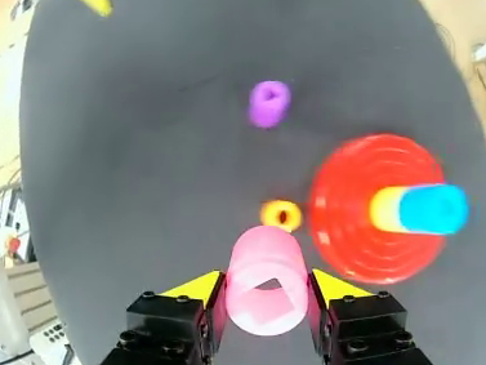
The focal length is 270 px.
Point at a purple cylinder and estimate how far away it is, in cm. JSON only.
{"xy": [270, 99], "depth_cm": 25.2}
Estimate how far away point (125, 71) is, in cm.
29.8
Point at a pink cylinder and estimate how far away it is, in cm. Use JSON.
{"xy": [263, 306], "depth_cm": 9.6}
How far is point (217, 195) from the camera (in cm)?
29.0
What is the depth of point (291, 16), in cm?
31.5
